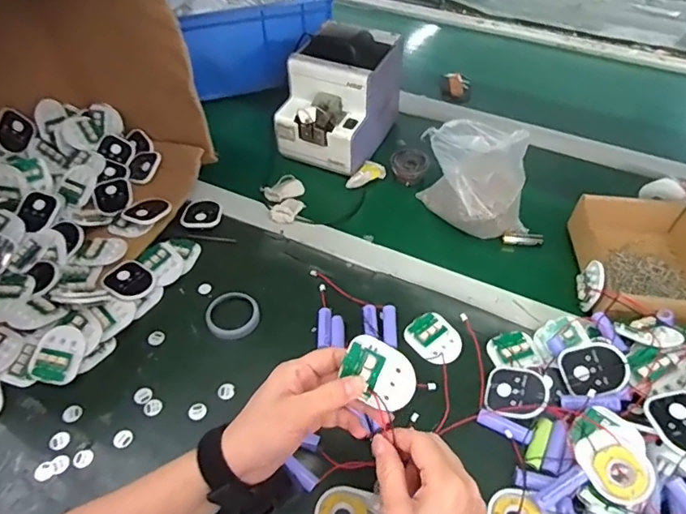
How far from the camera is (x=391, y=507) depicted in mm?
344

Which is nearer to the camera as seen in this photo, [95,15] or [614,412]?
[614,412]

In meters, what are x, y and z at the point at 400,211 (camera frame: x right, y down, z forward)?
(0.078, -0.063, 0.692)

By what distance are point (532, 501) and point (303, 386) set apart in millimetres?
224

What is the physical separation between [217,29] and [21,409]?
58.3cm

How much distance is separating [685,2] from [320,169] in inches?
37.07

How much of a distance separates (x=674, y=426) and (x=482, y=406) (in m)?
0.156

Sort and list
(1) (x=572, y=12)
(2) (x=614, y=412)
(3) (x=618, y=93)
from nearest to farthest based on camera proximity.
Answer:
(2) (x=614, y=412)
(3) (x=618, y=93)
(1) (x=572, y=12)

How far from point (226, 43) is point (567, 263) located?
1.945ft

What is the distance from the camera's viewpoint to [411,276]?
601 millimetres

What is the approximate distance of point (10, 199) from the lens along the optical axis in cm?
63.5

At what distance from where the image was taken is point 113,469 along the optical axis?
0.458 meters

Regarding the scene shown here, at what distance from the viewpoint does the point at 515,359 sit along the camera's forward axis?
0.525 metres

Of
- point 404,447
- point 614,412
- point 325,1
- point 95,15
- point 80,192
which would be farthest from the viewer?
point 325,1

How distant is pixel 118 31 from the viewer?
0.626 metres

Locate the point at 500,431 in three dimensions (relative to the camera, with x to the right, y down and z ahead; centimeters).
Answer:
(14.6, 16.2, 47.2)

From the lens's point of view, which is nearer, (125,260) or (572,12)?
(125,260)

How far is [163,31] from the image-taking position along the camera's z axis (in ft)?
1.841

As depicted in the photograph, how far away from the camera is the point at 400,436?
1.244ft

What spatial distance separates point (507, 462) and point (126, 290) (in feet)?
1.428

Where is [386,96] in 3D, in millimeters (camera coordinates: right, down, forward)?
(62, -232, 731)

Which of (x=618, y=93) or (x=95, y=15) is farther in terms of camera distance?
(x=618, y=93)

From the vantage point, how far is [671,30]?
1.033 m
